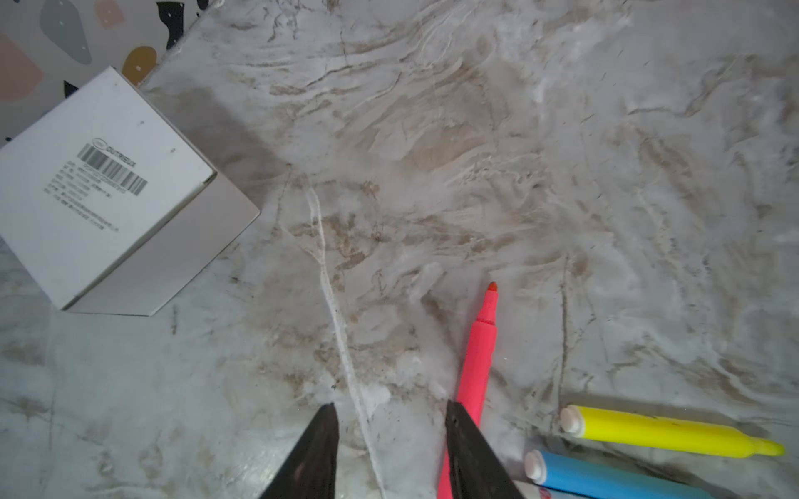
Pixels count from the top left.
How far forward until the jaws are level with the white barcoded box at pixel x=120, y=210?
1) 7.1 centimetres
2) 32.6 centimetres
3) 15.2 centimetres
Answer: 1
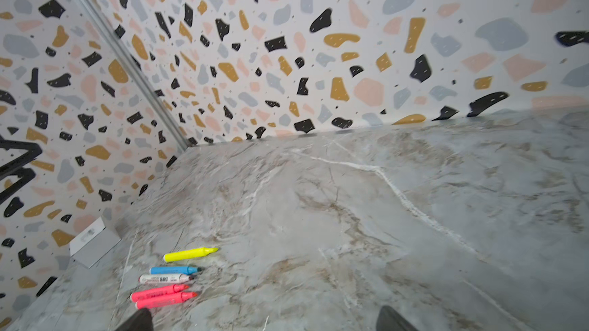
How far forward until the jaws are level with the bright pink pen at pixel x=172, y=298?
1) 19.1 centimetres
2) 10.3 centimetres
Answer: 1
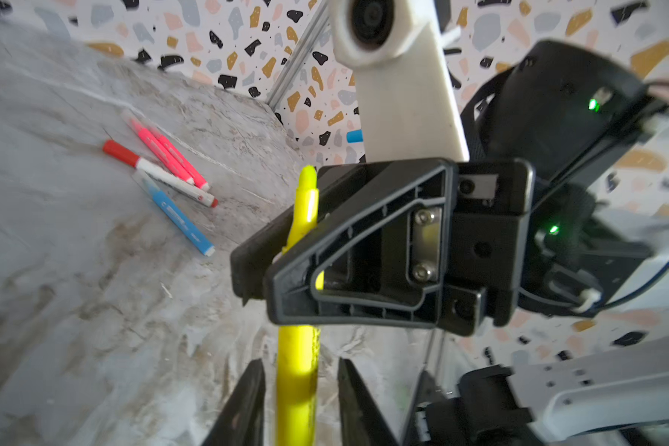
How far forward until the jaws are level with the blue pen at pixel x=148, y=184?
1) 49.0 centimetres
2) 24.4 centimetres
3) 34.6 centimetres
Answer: 2
